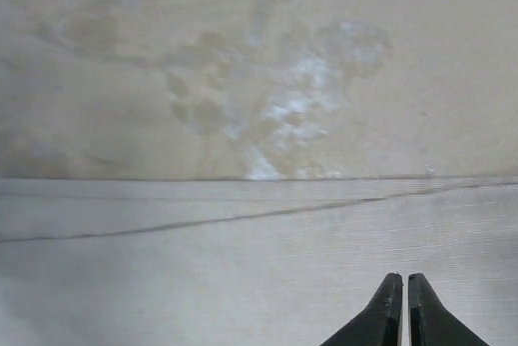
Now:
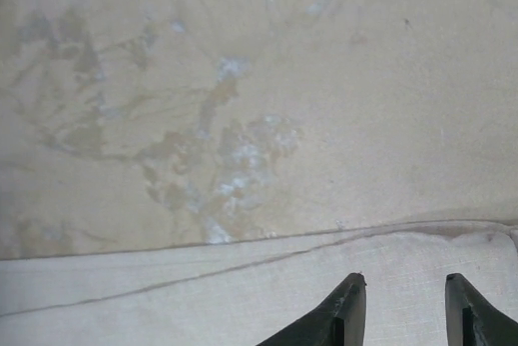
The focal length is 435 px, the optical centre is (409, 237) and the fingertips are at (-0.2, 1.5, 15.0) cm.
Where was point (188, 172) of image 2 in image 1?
[228, 87]
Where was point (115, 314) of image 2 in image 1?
[120, 255]
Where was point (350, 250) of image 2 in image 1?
[442, 202]
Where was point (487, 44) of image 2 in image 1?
out of view
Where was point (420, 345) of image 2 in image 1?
out of view
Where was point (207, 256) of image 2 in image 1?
[245, 194]
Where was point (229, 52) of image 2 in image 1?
out of view
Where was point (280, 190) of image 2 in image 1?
[353, 120]
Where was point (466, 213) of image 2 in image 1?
out of view
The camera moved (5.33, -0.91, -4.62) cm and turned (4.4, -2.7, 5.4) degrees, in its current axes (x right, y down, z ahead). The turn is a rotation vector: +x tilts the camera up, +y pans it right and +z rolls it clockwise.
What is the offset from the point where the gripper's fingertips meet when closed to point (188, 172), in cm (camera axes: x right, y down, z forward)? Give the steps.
In image 1: (228, 87)
Lens distortion: small
Corrected for the turn = (228, 87) rotated by (-4.4, 2.7, -5.4) degrees = (244, 142)
Disparity in x = 244 − 188 = 56 px
Pixels from centre = 244 − 409 = -165 px
Depth = (focal length × move right − pixels from centre × move ahead) / disparity = (435 × 5.33 − (-165) × (-4.62)) / 56 = (2318.55 − 762.3) / 56 = 1556.25 / 56 = 27.8 cm
Right of the camera = (x − centre x) × depth / focal length = (188 − 409) × 27.8 / 435 = -14.1 cm
Down from the camera = (y − centre y) × depth / focal length = (172 − 237) × 27.8 / 435 = -4.2 cm
Offset = (right, down, depth) − fingertips = (-14.1, -4.2, 27.8) − (-0.2, 1.5, 15.0) = (-13.9, -5.7, 12.8) cm
Would closing now pinch that exact spot? no
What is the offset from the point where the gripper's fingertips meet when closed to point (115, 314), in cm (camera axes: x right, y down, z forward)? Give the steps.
In image 1: (120, 255)
Lens distortion: small
Corrected for the turn = (120, 255) rotated by (-4.4, 2.7, -5.4) degrees = (151, 313)
Disparity in x = 151 − 115 = 36 px
Pixels from centre = 151 − 409 = -258 px
Depth = (focal length × move right − pixels from centre × move ahead) / disparity = (435 × 5.33 − (-258) × (-4.62)) / 36 = (2318.55 − 1191.96) / 36 = 1126.59 / 36 = 31.3 cm
Right of the camera ≈ -21.4 cm
Down from the camera ≈ 5.6 cm
Offset = (right, down, depth) − fingertips = (-21.4, 5.6, 31.3) − (-0.2, 1.5, 15.0) = (-21.2, 4.1, 16.3) cm
Would closing now pinch that exact spot? no
